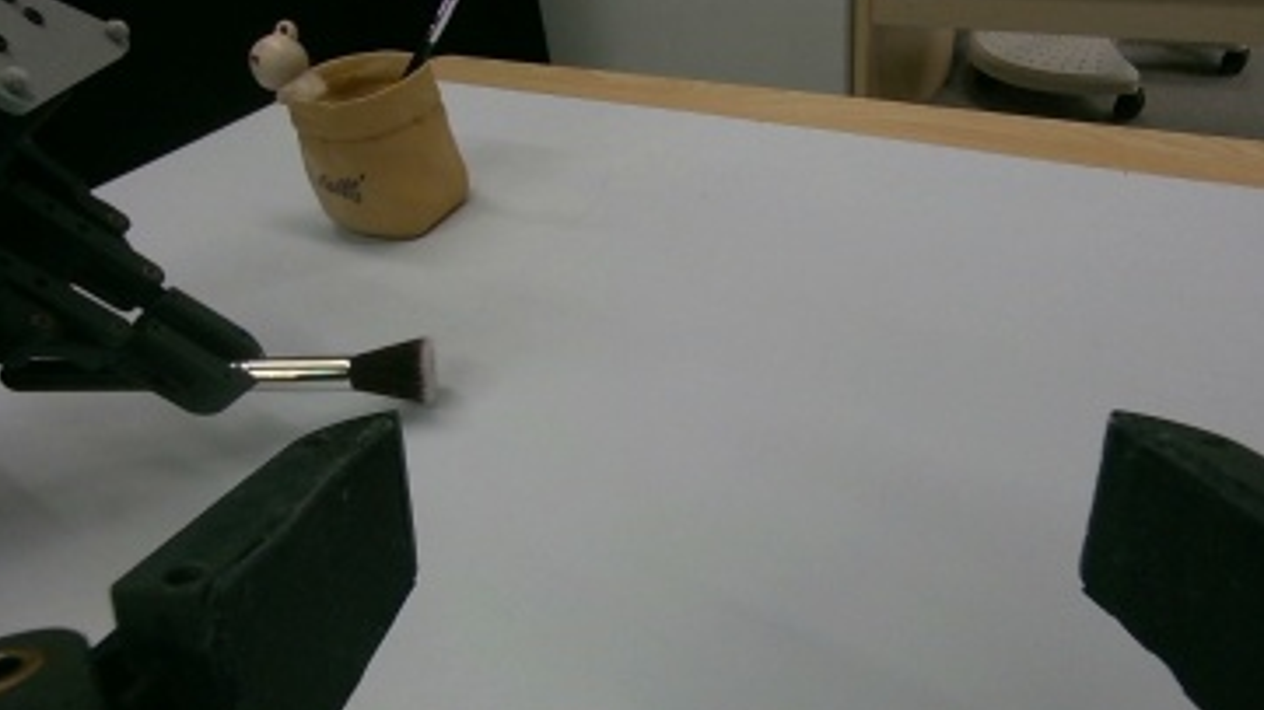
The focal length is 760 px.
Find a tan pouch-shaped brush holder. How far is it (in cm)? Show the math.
Position in the image: (383, 159)
Edges: (349, 58), (408, 234)
Apparent size = √((408 − 349)² + (234 − 58)²) = 186 px
Actual size ≈ 10.2 cm
Depth = focal length × actual size / apparent size = 760 × 10.2 / 186 = 41.7 cm
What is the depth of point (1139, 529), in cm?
8.5
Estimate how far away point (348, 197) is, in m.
0.395
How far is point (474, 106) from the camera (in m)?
0.550
